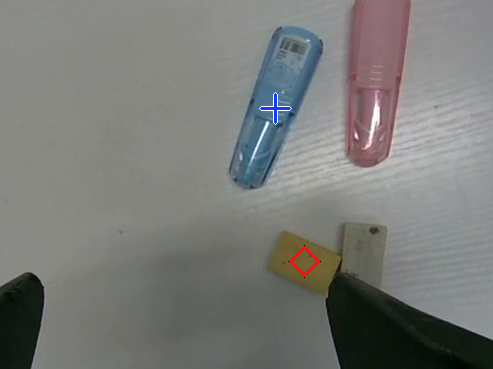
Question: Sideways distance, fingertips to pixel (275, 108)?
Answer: 45 mm to the right

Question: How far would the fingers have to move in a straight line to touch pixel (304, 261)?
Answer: roughly 107 mm

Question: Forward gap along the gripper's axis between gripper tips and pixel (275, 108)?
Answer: roughly 115 mm

